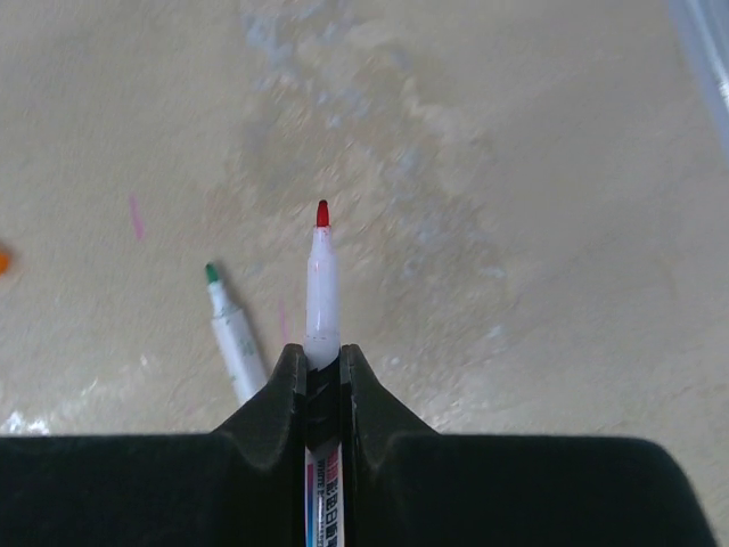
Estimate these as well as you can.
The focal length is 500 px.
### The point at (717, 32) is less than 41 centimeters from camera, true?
Yes.

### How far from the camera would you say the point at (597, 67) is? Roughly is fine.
Depth: 21 centimeters.

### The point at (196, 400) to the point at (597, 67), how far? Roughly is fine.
It comes to 21 centimeters.

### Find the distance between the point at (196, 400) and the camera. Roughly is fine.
Looks like 19 centimeters.

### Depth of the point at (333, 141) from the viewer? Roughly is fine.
Somewhere near 19 centimeters.

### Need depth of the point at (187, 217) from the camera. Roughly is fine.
Roughly 19 centimeters from the viewpoint.

